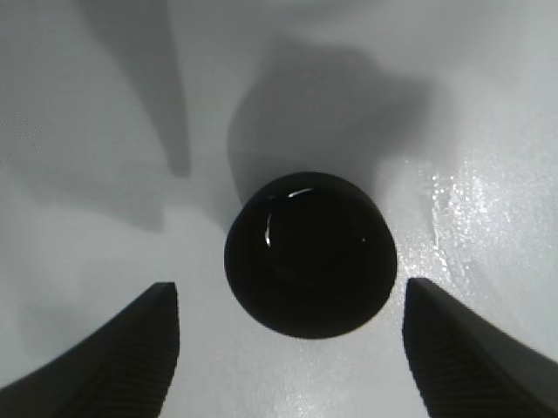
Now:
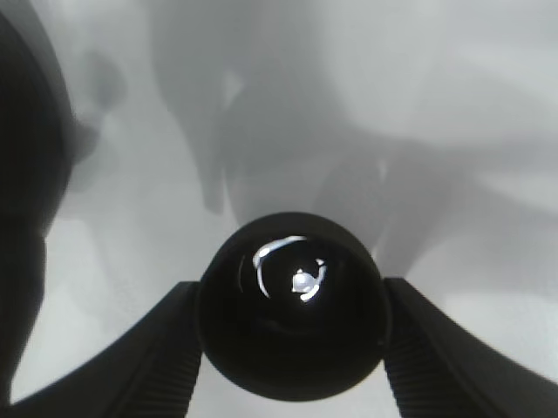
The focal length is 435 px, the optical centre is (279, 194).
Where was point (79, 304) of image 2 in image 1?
out of view
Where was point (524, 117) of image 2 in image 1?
out of view
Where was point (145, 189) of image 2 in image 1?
out of view
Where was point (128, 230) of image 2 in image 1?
out of view
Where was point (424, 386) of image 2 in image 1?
on the gripper
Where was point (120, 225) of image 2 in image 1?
out of view
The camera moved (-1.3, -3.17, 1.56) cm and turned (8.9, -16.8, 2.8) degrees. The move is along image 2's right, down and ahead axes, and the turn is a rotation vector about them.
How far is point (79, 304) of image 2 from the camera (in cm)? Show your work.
Same point in image 1: out of view, so can't triangulate
Depth by eye ~ 20.0 cm
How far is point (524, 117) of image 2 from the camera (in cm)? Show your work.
Same point in image 1: out of view, so can't triangulate
Depth by eye ~ 12.7 cm
